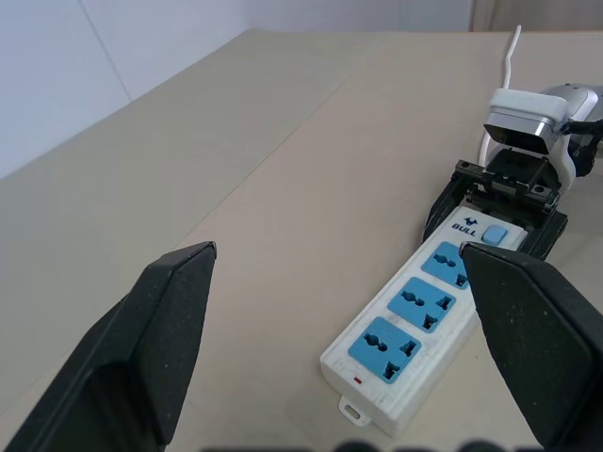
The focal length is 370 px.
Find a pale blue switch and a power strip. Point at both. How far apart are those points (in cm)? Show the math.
Pale blue switch: pixel (495, 233), depth ≈ 27.2 cm
Power strip: pixel (383, 364), depth ≈ 22.2 cm
Gap across the image ≈ 12.2 cm
Depth gap = 27.2 − 22.2 = 5.0 cm
Straight-line distance = √(gap across the image² + depth gap²) = √(12.2² + 5.0²) = 13.2 cm
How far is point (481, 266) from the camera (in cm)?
9.2
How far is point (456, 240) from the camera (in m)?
0.279
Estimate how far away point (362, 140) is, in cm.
46.1
